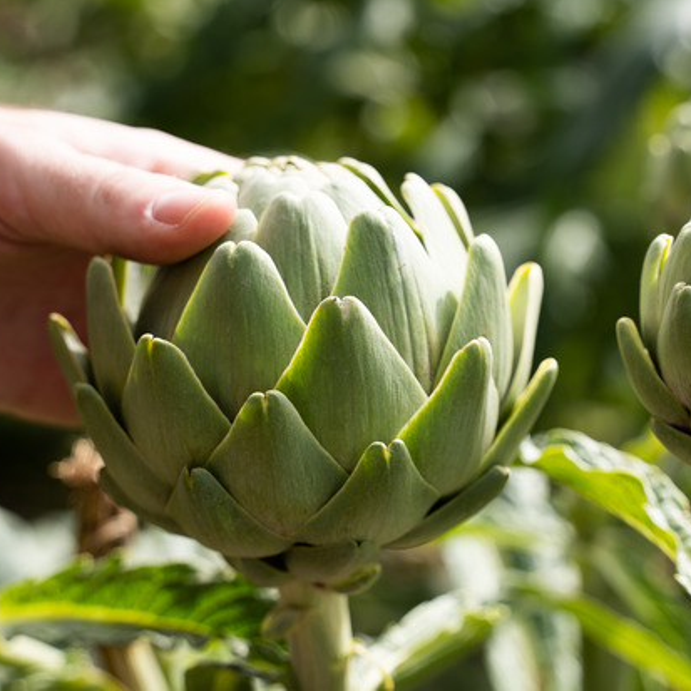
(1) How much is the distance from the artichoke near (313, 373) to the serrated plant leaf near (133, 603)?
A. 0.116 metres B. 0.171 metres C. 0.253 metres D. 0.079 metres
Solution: A
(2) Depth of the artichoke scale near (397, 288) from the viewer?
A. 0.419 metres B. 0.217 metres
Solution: A
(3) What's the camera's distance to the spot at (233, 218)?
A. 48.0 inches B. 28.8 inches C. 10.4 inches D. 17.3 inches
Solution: D
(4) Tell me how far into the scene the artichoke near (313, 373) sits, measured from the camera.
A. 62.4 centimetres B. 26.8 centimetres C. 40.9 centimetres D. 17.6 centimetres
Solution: C
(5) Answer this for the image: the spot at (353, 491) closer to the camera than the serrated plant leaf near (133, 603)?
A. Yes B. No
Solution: A
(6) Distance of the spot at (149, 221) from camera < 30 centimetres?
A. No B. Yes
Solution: A
